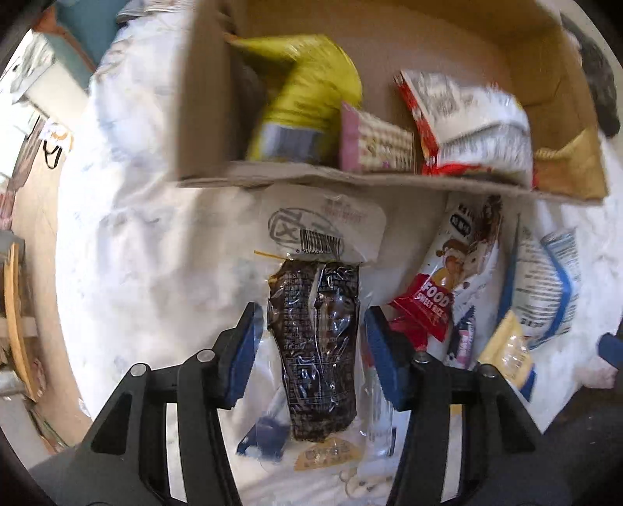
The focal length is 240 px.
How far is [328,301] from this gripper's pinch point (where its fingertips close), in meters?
0.03

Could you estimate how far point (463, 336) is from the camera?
0.369 ft

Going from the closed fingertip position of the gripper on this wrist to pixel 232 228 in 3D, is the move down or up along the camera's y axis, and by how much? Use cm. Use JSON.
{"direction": "up", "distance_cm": 4.7}

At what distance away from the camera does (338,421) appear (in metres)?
0.09

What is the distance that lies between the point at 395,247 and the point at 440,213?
0.136ft

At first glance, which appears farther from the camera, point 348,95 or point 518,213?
point 518,213

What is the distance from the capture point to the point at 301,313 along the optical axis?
10.2 cm

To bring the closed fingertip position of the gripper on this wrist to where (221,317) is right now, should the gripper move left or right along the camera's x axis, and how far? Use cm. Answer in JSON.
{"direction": "left", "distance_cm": 5.1}

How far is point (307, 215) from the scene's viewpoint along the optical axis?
0.13 m

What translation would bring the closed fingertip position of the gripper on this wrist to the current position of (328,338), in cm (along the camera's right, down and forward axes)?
(0.7, 0.4, -3.0)

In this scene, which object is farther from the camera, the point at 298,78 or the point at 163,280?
the point at 163,280

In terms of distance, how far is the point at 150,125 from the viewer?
0.15m

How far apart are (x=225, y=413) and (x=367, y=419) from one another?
84 millimetres

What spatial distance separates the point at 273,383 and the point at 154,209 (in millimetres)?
126

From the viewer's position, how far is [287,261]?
113mm

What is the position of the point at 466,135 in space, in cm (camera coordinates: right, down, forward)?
(8.4, -6.3, 10.1)

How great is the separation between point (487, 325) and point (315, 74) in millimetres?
180

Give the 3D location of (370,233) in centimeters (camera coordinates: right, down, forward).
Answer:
(3.3, -0.9, 13.3)

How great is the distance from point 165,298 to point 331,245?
10.1 cm

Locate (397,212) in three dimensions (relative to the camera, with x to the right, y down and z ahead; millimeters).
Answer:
(52, -23, 140)

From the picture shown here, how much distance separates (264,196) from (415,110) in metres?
0.11

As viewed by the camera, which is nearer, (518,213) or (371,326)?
(371,326)

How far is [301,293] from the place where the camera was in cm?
10.5

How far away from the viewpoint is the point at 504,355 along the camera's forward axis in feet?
0.29

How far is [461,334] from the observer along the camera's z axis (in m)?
0.11
